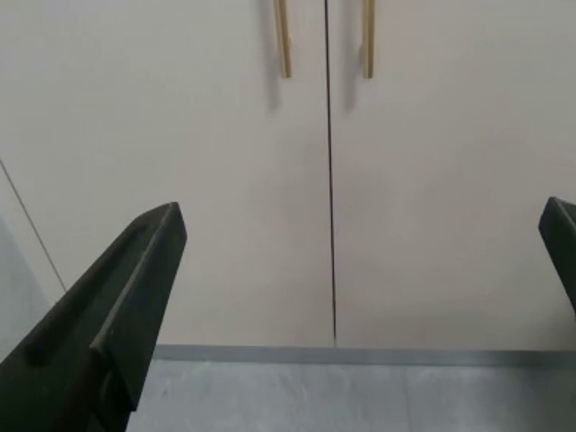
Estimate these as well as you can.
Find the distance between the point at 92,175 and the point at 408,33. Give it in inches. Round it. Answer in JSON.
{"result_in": 15}
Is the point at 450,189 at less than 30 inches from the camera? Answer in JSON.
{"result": true}
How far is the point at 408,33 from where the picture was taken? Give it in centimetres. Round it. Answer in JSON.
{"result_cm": 44}
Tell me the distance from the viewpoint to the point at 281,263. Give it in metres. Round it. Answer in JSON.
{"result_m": 0.63}
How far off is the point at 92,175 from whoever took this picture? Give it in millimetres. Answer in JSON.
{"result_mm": 575}
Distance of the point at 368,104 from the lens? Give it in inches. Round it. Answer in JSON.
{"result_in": 19}
